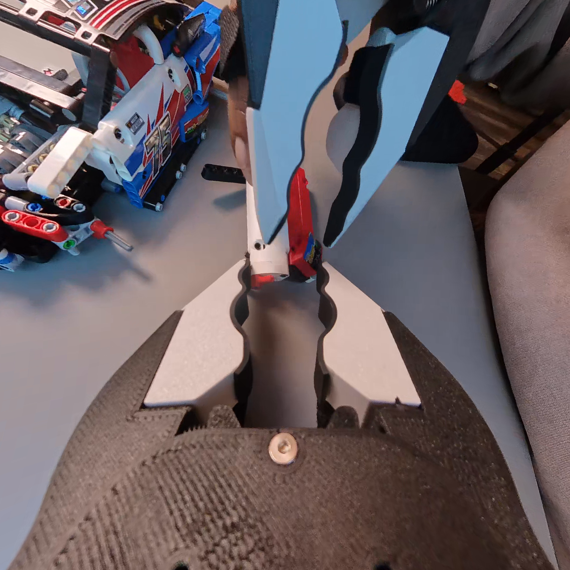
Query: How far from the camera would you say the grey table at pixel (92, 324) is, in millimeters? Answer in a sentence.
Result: The depth of the grey table at pixel (92, 324) is 129 millimeters.
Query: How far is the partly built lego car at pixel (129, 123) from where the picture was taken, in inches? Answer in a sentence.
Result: Along the camera's viewing axis, the partly built lego car at pixel (129, 123) is 5.1 inches out.
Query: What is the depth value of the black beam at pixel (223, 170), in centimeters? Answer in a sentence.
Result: The distance between the lens and the black beam at pixel (223, 170) is 17.4 centimeters.
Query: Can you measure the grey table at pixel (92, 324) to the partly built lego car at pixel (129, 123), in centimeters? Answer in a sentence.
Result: A straight line from the grey table at pixel (92, 324) to the partly built lego car at pixel (129, 123) would be 11.1 centimeters long.
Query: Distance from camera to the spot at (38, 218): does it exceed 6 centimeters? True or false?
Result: True
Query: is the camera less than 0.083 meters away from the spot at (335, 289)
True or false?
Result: False
